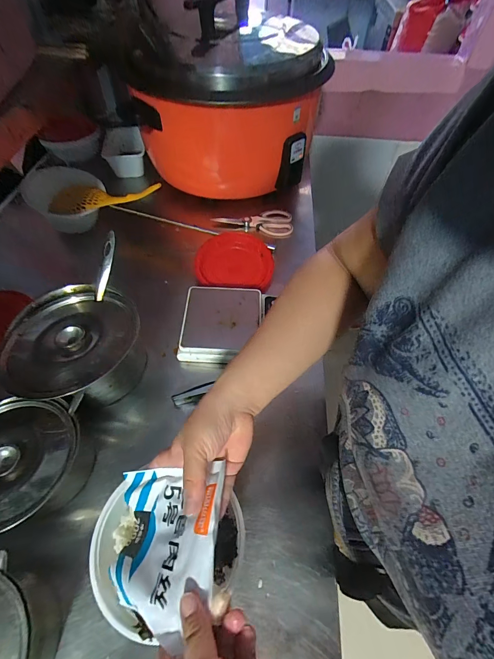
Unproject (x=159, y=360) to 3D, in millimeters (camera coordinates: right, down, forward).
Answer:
(-159, 57, 553)

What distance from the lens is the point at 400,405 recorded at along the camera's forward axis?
197mm

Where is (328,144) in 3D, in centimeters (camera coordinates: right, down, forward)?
(27.0, -61.4, 100.6)

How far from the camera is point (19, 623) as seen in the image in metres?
0.293

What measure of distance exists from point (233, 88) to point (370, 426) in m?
0.651

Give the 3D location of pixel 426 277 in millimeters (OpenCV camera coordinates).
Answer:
(114, -33, 194)

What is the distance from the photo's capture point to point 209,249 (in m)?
0.678

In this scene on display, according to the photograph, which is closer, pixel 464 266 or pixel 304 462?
pixel 464 266

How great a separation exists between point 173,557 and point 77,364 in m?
0.274

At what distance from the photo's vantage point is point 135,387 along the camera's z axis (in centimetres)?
51.6

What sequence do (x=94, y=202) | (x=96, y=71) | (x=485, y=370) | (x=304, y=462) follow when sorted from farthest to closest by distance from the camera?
1. (x=96, y=71)
2. (x=94, y=202)
3. (x=304, y=462)
4. (x=485, y=370)

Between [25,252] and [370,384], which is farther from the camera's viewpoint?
[25,252]

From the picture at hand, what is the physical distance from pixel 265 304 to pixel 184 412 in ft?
0.816

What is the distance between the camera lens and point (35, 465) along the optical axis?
38.2 centimetres

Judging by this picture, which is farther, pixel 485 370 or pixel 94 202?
pixel 94 202

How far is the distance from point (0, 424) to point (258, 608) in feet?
1.307

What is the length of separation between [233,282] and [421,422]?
0.503 m

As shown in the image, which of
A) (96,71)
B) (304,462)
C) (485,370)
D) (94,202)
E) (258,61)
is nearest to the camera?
(485,370)

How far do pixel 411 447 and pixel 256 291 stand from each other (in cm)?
43.3

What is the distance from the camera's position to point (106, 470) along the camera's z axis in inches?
18.11

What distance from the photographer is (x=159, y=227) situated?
0.738 metres

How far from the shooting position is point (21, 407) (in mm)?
415

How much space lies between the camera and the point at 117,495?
0.365m
